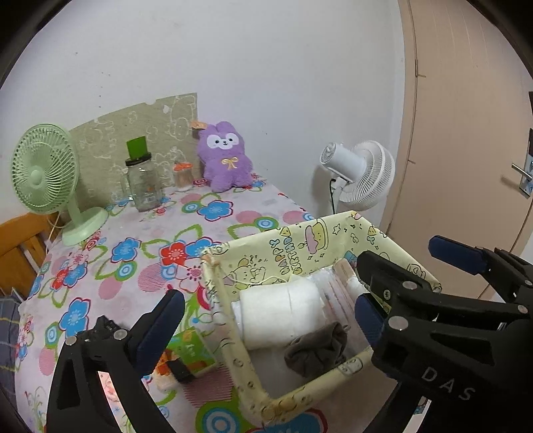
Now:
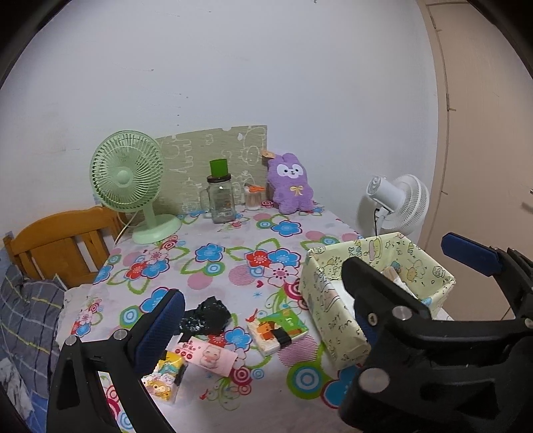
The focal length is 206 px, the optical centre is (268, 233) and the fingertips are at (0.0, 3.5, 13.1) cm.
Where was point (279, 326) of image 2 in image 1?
[177, 357]
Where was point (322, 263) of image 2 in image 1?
[230, 267]
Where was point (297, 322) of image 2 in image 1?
[200, 350]
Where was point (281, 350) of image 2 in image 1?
[186, 385]
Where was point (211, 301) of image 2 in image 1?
[101, 322]
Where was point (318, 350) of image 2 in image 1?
[234, 387]
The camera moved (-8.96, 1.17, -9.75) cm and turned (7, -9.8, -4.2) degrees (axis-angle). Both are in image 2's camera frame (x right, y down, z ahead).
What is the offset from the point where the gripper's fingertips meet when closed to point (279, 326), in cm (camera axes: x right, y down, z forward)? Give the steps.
In image 1: (177, 357)
Lens distortion: too large to triangulate
Estimated depth: about 26.3 cm
Right of the camera: about 1.4 cm
Down from the camera: about 12.9 cm
From the fingertips = (right, down, depth) - fingertips = (1.4, 12.9, 26.3) - (0.0, 3.5, 13.1) = (1.4, 9.4, 13.2) cm
Between the fingers? no
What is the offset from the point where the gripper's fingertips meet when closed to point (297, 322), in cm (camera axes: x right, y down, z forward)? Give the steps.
In image 1: (200, 350)
Lens distortion: too large to triangulate
Estimated depth: about 27.0 cm
Right of the camera: about 4.0 cm
Down from the camera: about 12.6 cm
From the fingertips = (right, down, depth) - fingertips = (4.0, 12.6, 27.0) - (0.0, 3.5, 13.1) = (4.0, 9.1, 13.9) cm
Between the fingers? no
